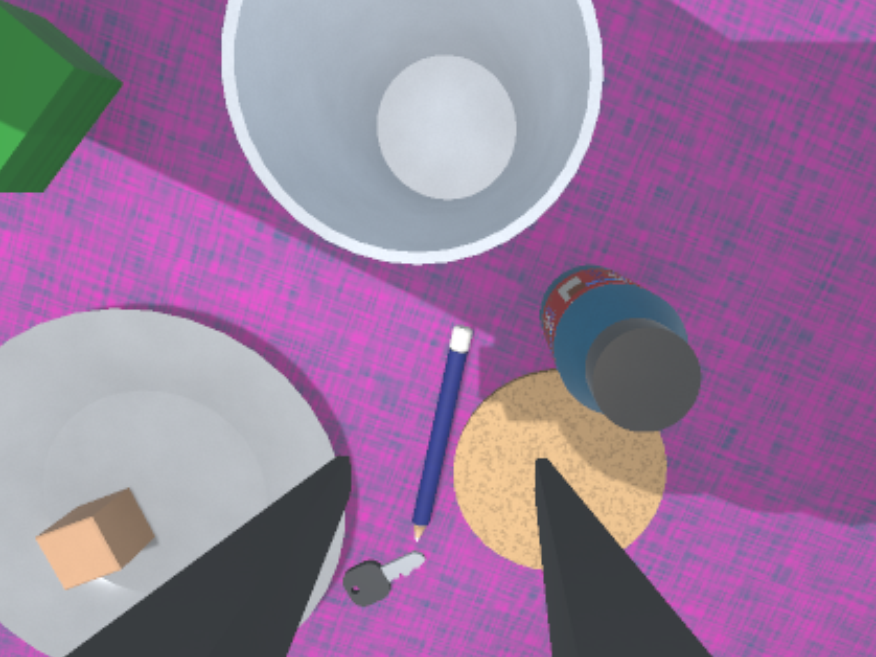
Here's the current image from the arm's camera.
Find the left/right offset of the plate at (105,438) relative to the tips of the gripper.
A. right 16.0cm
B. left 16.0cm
B

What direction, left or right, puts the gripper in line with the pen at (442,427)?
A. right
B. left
B

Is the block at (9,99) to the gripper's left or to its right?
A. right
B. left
B

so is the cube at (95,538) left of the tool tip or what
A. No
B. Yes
B

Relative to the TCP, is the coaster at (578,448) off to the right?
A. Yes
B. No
A

